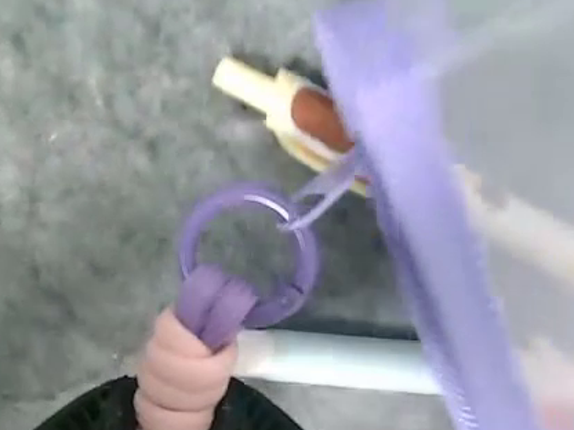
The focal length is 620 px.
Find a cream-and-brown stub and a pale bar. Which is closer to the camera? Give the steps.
Cream-and-brown stub: at (290, 104), depth ≈ 11.8 cm
Pale bar: at (338, 359), depth ≈ 14.4 cm
Compare the depths: 11.8 < 14.4
Closer: cream-and-brown stub
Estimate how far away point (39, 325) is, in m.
0.152
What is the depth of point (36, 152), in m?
0.131
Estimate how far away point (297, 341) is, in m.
0.144
